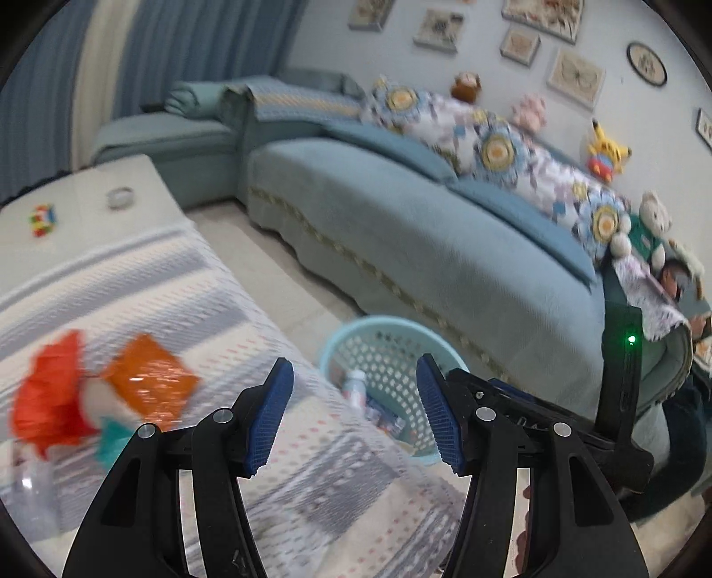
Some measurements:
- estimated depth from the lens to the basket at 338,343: 42 cm
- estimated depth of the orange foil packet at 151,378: 20 cm
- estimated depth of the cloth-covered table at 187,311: 29 cm
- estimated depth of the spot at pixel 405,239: 72 cm
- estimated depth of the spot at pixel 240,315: 32 cm
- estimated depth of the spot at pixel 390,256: 77 cm
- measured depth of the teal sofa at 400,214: 72 cm
